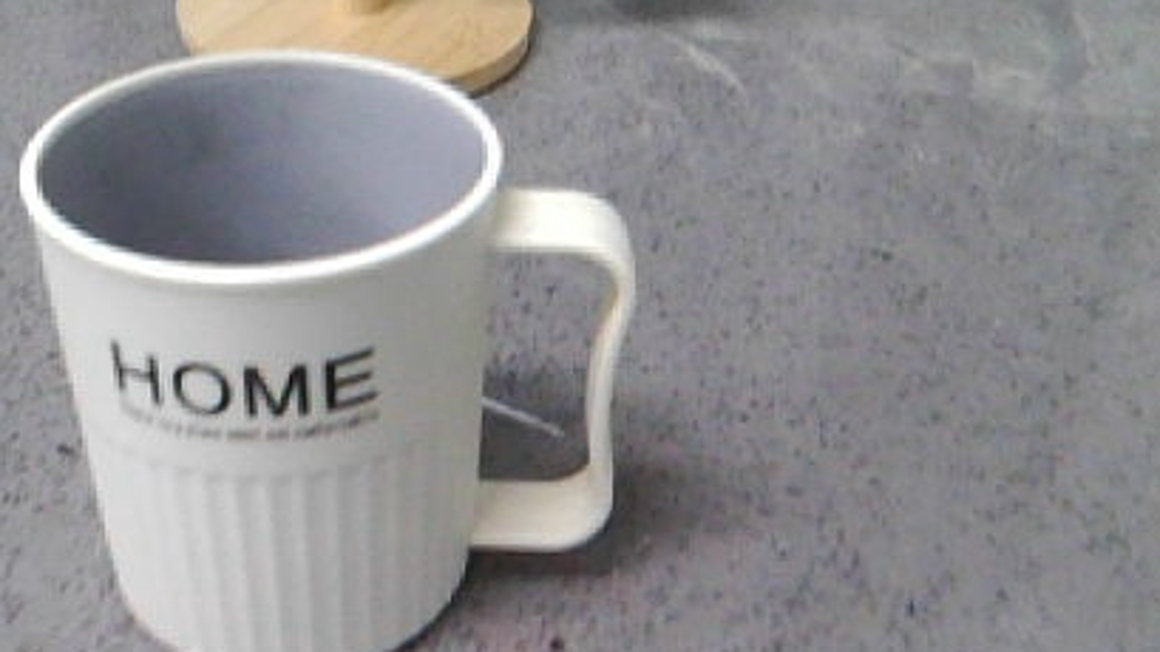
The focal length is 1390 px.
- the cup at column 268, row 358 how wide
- It measures about 10.2 cm.
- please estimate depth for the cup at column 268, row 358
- It's roughly 22.3 cm from the lens.
